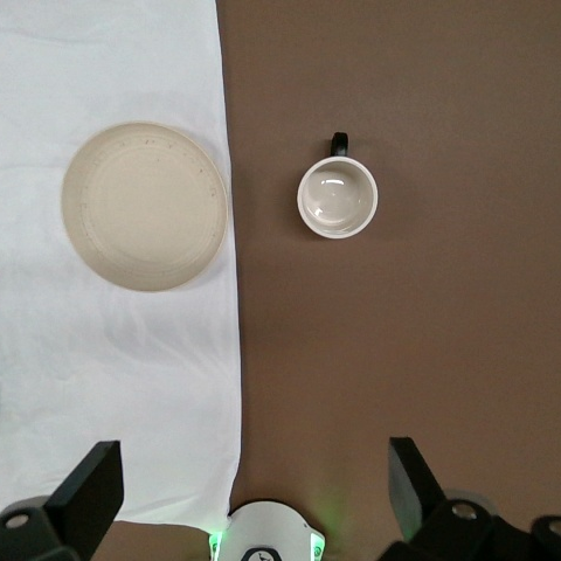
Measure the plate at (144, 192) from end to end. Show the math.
Physical size ~ 22.2 cm
Edge pixels: (144, 123), (144, 290)
Apparent size = 290 - 123 = 167 px
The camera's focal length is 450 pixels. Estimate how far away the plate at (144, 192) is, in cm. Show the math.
Depth = focal length * physical size / apparent size = 450 * 22.2 / 167 = 59.8 cm
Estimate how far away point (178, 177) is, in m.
0.604
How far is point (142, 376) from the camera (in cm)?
66.9
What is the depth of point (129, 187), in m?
0.609
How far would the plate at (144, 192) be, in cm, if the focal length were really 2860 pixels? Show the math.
Depth = focal length * physical size / apparent size = 2860 * 22.2 / 167 = 380.2 cm
